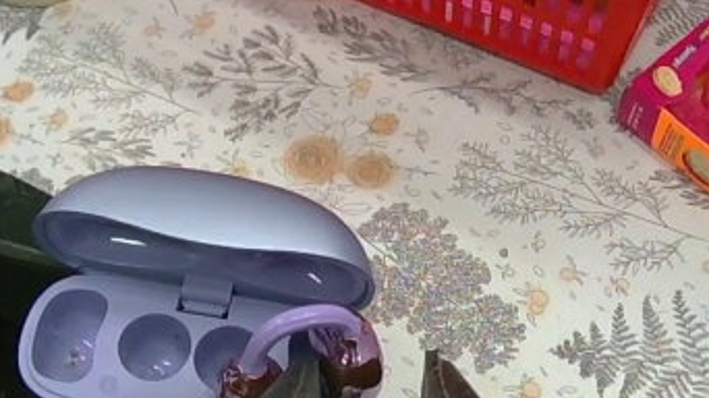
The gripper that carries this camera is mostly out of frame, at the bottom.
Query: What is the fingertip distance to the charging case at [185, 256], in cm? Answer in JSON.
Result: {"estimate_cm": 4}
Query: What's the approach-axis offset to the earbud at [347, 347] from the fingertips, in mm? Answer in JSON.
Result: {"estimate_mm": 6}
